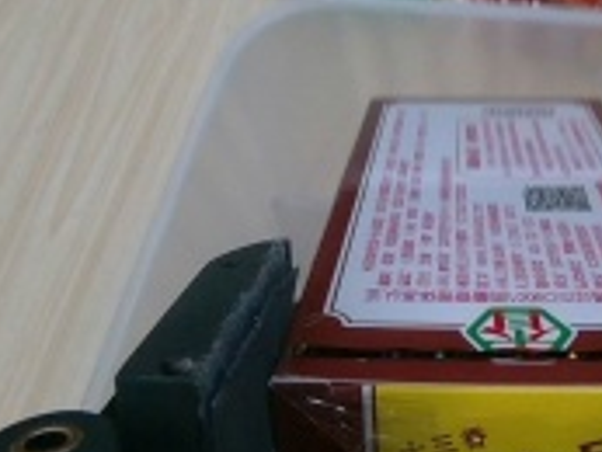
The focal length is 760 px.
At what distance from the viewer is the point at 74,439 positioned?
7.0 centimetres

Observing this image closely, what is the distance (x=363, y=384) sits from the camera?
80 millimetres

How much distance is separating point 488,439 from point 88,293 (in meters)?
0.21

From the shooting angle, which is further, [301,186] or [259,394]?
[301,186]

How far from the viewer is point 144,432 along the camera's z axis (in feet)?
0.23

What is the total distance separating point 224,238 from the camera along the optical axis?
0.616 feet

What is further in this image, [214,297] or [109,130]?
[109,130]

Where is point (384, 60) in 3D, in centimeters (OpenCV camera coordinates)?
(2.2, -4.3, 19.9)

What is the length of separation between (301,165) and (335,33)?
38 millimetres

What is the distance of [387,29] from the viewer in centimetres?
19.2

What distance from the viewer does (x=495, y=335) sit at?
0.278 ft

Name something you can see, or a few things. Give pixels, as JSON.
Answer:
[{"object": "clear tub", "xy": [283, 74]}, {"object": "seasoning box", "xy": [516, 262]}]

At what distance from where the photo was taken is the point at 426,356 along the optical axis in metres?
0.08

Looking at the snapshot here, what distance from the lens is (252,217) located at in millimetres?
199

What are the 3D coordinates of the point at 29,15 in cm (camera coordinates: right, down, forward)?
(-11.2, -8.9, 34.8)

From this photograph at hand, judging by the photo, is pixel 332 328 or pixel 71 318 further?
pixel 71 318

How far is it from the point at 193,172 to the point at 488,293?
0.315 ft

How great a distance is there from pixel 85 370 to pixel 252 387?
192 mm
